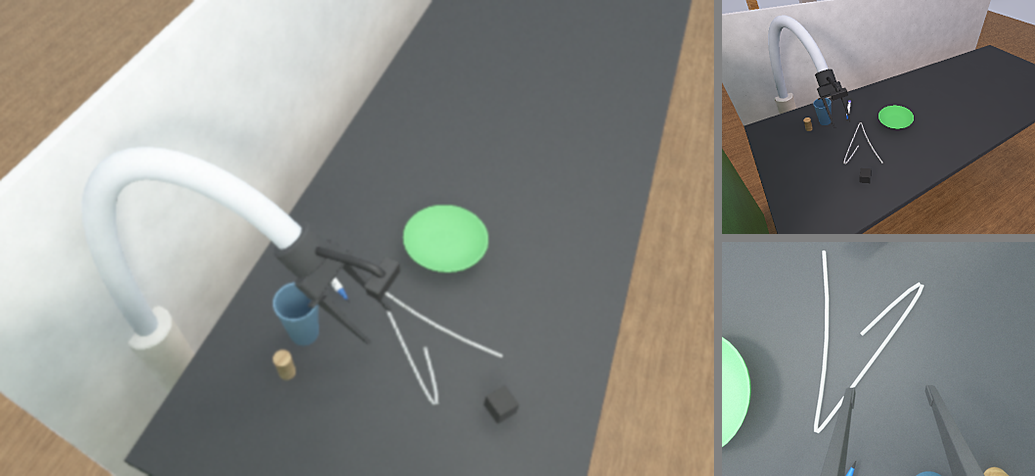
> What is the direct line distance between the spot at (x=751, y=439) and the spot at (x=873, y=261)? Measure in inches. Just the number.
11.8
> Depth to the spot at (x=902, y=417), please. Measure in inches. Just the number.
8.7
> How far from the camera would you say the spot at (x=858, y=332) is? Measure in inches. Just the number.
9.2
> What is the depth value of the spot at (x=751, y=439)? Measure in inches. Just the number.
9.4
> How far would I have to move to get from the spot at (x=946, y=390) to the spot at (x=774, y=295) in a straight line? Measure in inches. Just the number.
10.8
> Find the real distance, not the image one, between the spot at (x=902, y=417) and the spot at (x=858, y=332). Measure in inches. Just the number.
5.0
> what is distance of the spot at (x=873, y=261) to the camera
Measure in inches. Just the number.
9.4
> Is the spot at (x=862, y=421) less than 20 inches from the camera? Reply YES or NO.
YES
